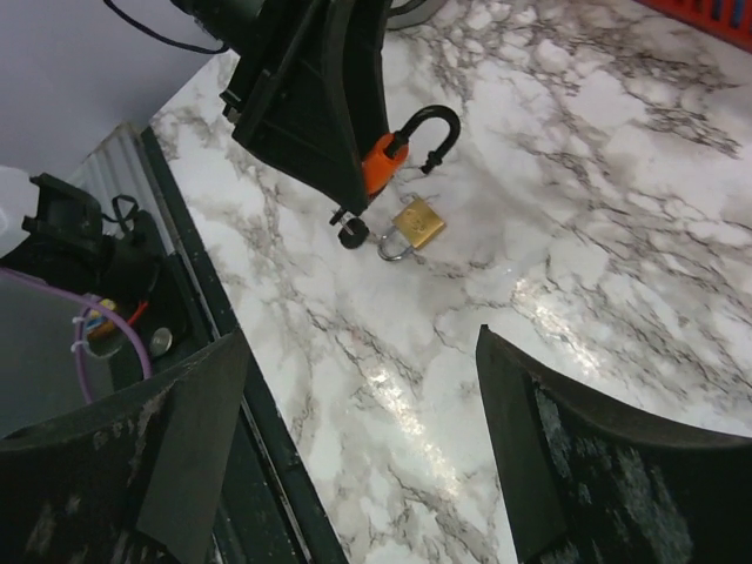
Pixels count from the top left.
- sideways move to the small brass padlock located at (418,223): right: 4 centimeters
- side offset from the fingertips to the red basket located at (724,18): right: 24 centimeters
- the small brass padlock located at (418,223) depth along approach from the fingertips: 20 centimeters
- the red basket located at (724,18) forward distance from tips along the tool axis: 25 centimeters
